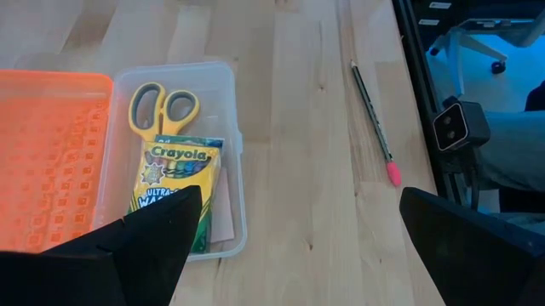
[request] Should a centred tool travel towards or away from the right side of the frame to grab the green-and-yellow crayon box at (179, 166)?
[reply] Away from.
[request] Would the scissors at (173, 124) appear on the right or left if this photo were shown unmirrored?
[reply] Left.
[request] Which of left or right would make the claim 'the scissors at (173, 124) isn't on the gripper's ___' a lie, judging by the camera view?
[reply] Left.
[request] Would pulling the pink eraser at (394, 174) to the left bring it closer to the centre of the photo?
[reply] Yes.
